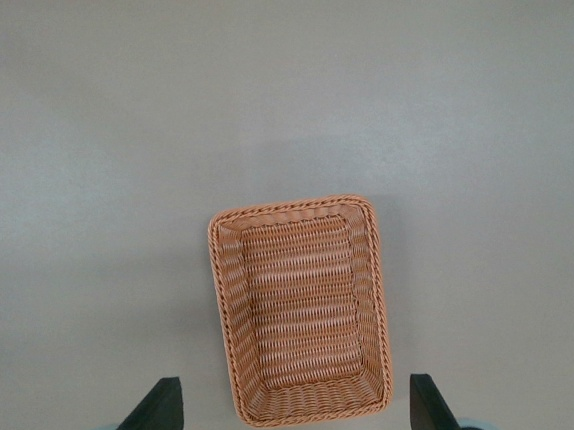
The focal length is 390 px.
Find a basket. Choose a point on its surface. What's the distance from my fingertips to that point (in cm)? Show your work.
Where the fingertips would meet: at (296, 382), depth ≈ 16.4 cm
Basket: at (296, 264), depth ≈ 62.3 cm
Ahead = object depth − fingertip depth = 62.3 − 16.4 = 45.9 cm
Right of the fingertips ≈ -3.1 cm
Down from the fingertips ≈ -2.3 cm
Straight-line distance = √(ahead² + right² + down²) = √(45.9² + (-3.1)² + (-2.3)²) = 46.1 cm
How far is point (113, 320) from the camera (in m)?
0.63
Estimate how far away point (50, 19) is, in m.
0.57
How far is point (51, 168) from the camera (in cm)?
60.1
